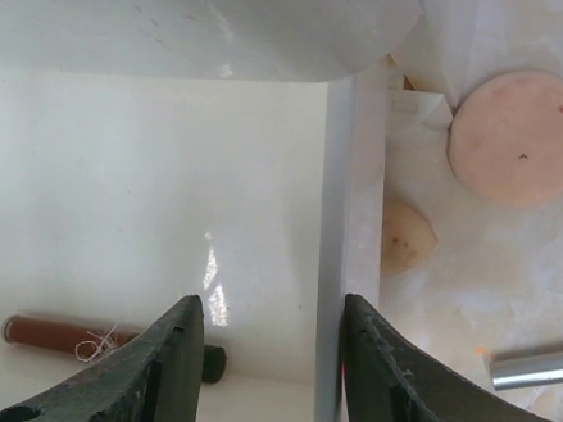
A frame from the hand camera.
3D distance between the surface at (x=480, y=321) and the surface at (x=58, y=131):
20.7 centimetres
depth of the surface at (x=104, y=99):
22.4 centimetres
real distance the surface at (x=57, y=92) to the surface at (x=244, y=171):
8.8 centimetres
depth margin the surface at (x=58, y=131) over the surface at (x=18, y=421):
16.6 centimetres
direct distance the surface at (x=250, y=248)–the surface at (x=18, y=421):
14.7 centimetres
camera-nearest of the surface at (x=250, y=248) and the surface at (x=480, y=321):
the surface at (x=250, y=248)
